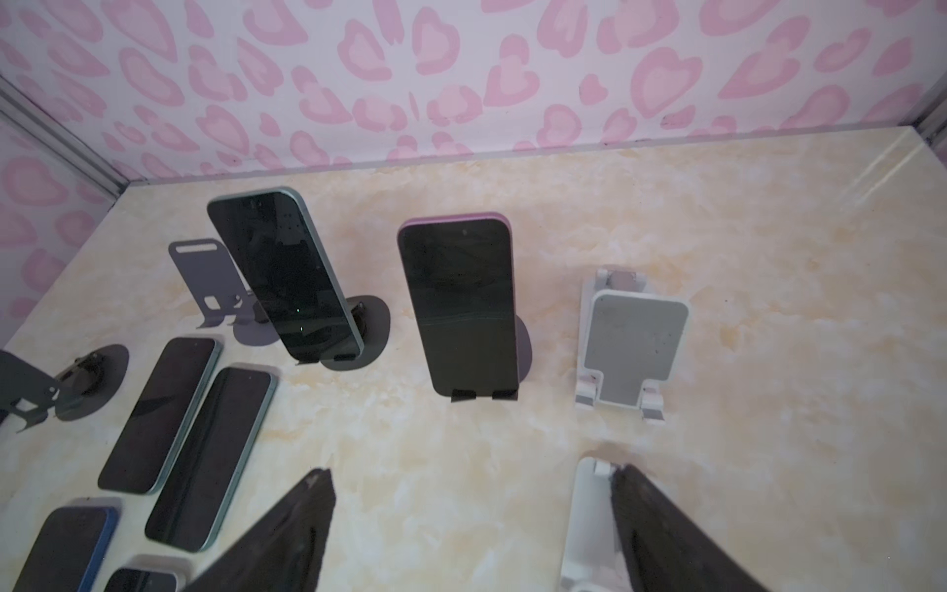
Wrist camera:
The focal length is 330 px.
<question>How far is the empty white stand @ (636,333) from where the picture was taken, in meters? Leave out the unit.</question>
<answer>0.240</answer>
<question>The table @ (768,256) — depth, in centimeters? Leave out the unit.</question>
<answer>32.3</answer>
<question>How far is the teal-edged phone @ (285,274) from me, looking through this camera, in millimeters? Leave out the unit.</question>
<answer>256</answer>
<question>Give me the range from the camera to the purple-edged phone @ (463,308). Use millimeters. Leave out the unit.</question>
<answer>226</answer>
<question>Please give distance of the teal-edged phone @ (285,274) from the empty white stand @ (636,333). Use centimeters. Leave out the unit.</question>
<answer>26.7</answer>
